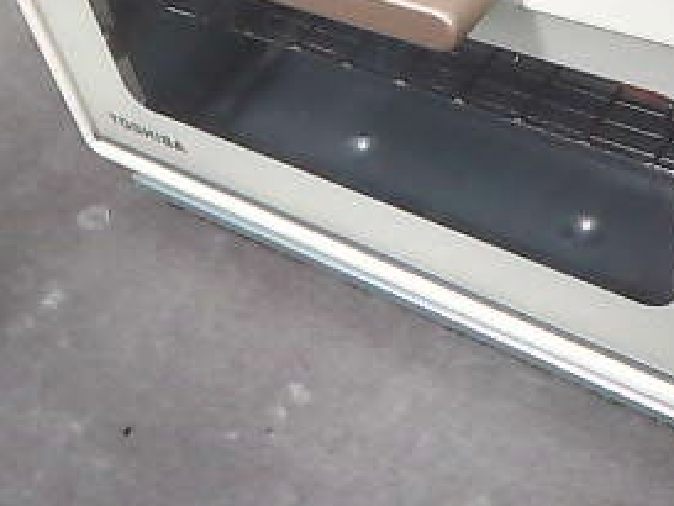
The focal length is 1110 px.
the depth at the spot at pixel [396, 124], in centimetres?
47.2 centimetres

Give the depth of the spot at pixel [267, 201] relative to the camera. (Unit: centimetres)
44.2 centimetres

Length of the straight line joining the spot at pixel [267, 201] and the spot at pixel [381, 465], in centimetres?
11.4 centimetres

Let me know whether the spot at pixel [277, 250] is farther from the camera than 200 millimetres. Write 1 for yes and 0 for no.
1

